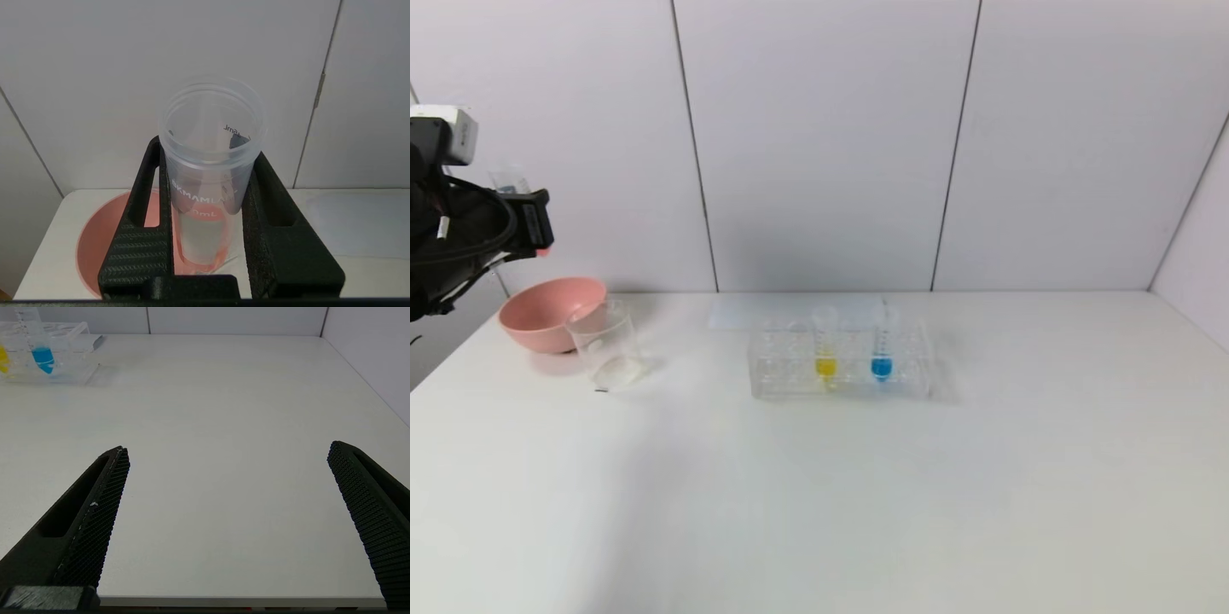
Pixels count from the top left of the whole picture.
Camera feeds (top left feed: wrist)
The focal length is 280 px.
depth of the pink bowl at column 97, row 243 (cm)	33.8
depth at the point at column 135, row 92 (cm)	33.8
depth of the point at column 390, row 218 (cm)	40.6
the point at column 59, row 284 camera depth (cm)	34.7
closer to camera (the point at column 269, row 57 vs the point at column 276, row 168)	point at column 269, row 57
